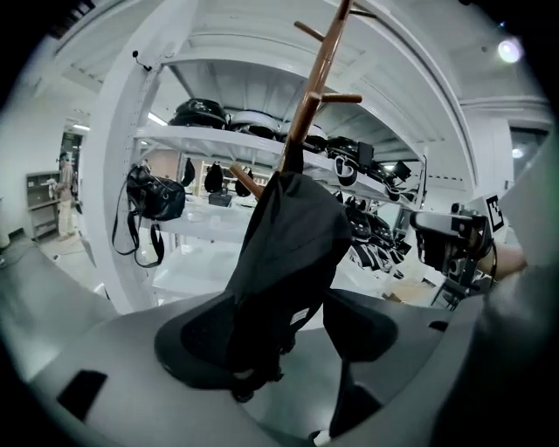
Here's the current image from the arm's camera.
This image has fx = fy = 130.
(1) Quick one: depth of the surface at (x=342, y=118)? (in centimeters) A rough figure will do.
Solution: Roughly 72 cm
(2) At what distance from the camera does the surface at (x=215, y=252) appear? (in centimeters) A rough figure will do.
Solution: Roughly 113 cm
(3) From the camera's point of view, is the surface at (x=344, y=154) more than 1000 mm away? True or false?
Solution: False
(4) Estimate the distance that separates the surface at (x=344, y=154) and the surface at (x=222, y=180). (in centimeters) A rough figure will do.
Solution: Roughly 94 cm
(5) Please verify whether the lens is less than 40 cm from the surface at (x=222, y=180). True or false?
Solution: False
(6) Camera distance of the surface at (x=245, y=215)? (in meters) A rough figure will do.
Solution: Roughly 0.93 m
